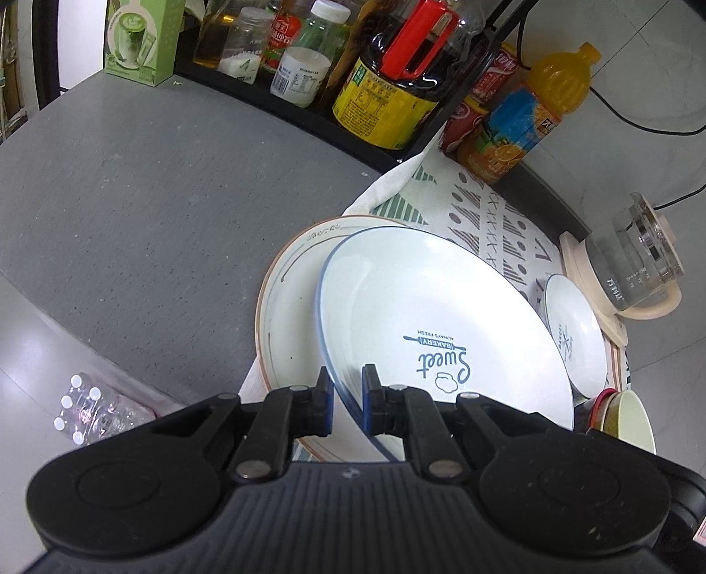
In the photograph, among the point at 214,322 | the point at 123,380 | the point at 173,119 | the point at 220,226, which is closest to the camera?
the point at 123,380

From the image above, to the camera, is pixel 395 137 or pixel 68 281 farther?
pixel 395 137

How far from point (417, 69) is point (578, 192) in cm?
40.7

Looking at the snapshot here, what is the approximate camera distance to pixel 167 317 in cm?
18.8

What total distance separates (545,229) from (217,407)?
0.542 metres

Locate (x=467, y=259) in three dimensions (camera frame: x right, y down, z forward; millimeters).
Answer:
(89, -25, 234)

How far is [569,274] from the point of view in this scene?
1.390ft

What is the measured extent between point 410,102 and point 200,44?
252mm

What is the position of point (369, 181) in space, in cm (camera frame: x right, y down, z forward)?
(2.0, -11.6, 32.8)

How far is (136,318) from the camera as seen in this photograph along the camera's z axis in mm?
178

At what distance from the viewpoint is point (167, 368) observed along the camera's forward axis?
0.175 m

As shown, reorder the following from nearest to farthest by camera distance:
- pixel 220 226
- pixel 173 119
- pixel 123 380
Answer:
pixel 123 380 → pixel 220 226 → pixel 173 119

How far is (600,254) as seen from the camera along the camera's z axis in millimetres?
390

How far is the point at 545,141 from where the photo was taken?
42.0 centimetres

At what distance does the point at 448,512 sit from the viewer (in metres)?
0.046

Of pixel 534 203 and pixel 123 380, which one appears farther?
pixel 534 203

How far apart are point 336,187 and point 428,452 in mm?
275

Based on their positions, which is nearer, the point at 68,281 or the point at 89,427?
the point at 68,281

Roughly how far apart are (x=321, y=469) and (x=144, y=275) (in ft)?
0.636

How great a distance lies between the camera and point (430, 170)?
38.1 centimetres

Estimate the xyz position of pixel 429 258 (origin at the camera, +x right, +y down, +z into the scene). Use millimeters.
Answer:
(57, -25, 228)

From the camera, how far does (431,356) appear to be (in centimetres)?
20.4
